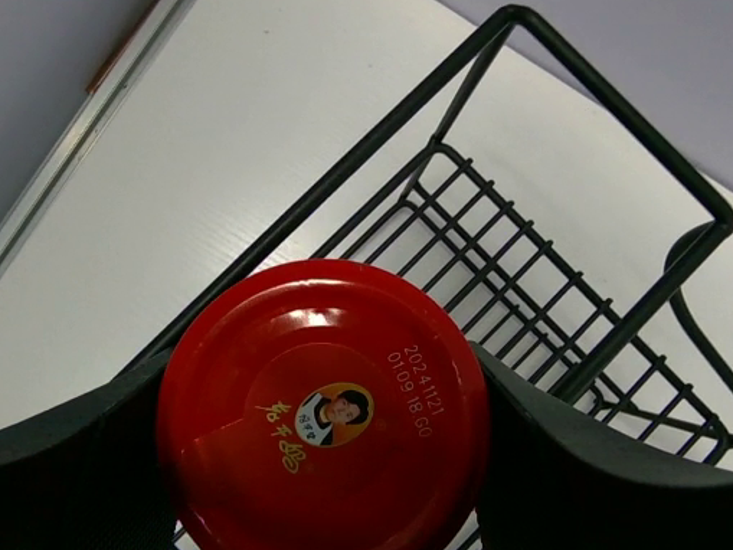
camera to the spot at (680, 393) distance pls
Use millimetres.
256mm
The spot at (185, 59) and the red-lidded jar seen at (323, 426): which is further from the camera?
the spot at (185, 59)
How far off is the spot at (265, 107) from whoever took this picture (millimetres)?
391mm
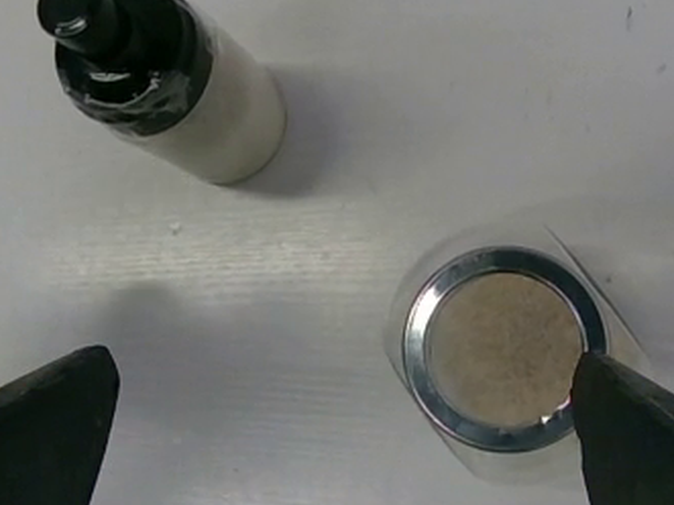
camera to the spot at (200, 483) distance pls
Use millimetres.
390mm
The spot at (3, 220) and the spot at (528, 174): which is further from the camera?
the spot at (3, 220)
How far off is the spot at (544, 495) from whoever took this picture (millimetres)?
349mm
